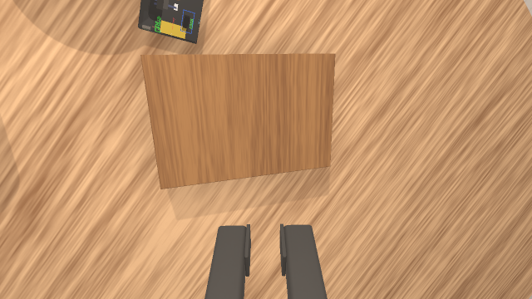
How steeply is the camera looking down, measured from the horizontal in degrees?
67
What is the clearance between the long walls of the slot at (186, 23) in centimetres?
0.5
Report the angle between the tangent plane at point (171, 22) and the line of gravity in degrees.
90
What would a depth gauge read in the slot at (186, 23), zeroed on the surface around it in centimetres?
0.7
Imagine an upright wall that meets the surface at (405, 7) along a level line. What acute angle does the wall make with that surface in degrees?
90
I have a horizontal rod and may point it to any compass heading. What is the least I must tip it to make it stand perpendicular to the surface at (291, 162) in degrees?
90
